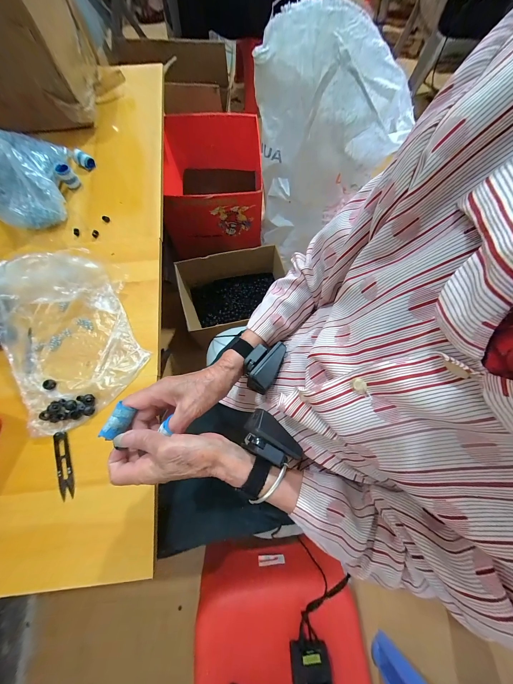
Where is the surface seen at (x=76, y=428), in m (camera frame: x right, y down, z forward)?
(-0.305, 0.146, 0.389)

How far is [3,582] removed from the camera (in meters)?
0.328

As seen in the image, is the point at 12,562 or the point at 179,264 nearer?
the point at 12,562

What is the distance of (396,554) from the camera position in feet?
0.691

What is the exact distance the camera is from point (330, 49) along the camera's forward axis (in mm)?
411

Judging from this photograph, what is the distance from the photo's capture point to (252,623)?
0.476 m

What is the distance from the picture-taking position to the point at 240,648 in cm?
46.4

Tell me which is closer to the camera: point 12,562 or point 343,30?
point 12,562

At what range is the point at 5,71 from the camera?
1.507ft

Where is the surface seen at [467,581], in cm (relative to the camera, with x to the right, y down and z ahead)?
(14.3, 16.3, 15.6)

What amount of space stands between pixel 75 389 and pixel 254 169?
3.394 ft

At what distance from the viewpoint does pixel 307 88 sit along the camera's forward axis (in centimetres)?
51.7

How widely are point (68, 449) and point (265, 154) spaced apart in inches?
32.93

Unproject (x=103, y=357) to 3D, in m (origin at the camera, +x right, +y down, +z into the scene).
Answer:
(-0.279, 0.028, 0.417)

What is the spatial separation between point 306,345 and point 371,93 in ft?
1.995

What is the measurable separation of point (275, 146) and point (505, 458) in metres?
0.780

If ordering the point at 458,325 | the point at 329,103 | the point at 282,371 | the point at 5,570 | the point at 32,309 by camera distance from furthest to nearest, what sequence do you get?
the point at 329,103 > the point at 32,309 > the point at 5,570 > the point at 282,371 > the point at 458,325

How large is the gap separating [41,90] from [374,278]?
80.0 centimetres

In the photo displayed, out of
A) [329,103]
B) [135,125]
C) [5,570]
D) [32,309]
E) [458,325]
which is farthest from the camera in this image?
[135,125]

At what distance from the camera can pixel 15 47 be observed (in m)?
0.432

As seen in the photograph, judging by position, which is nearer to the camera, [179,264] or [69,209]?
[69,209]

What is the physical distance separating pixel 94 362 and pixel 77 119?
0.594 meters

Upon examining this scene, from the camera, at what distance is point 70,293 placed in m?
0.411
